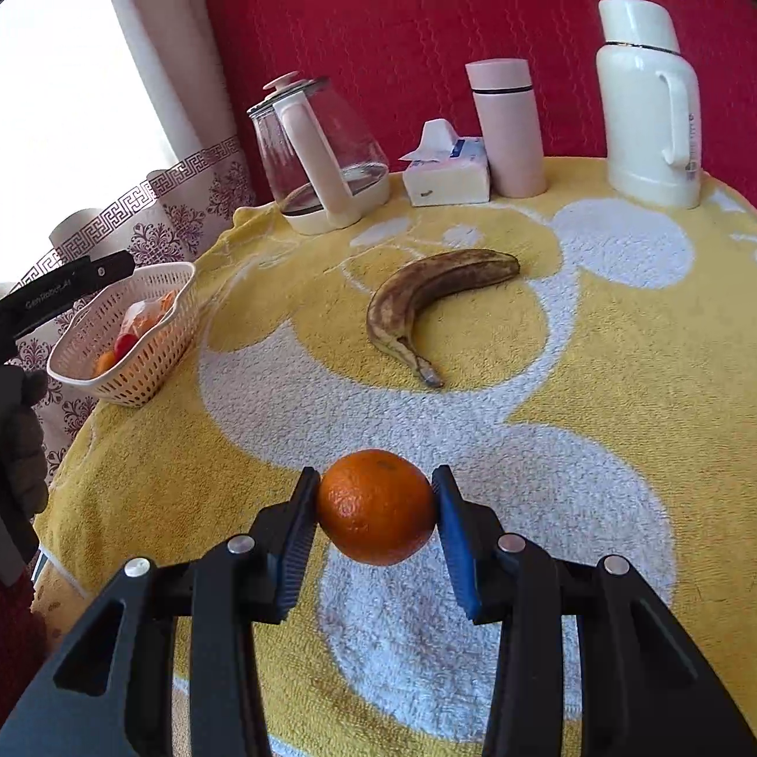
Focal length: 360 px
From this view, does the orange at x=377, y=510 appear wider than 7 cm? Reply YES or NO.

NO

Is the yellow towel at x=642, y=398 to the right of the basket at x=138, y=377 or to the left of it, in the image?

right

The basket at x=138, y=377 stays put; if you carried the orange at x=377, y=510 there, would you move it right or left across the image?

left

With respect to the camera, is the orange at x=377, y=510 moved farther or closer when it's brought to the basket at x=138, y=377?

farther

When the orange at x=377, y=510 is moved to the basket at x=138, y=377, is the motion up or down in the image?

up

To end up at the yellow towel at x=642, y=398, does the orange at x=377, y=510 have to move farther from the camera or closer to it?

farther

